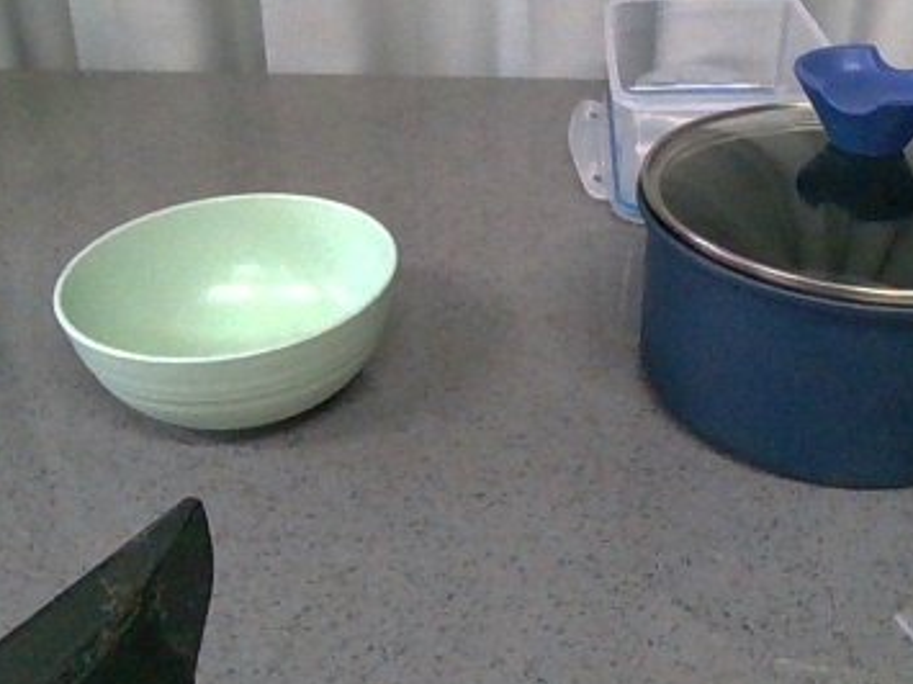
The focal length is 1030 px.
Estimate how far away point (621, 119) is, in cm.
55.1
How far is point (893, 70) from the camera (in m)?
0.374
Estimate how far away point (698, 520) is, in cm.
36.4
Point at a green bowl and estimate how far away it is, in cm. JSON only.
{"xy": [222, 312], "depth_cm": 46.6}
